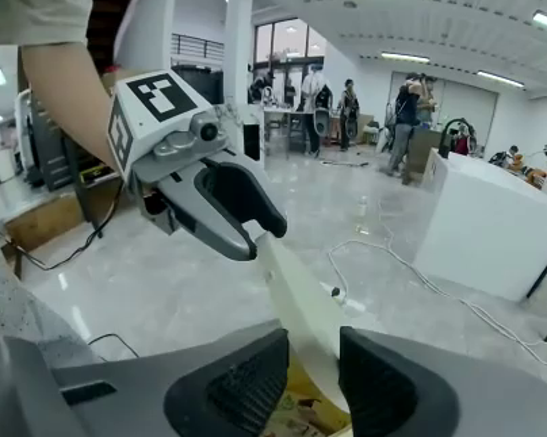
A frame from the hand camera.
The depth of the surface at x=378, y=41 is 3.36 metres.
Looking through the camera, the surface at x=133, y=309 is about 0.82 metres away.
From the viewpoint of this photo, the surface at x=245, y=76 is 2.54 metres away.
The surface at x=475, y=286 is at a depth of 0.75 metres.
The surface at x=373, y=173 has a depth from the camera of 2.75 metres.
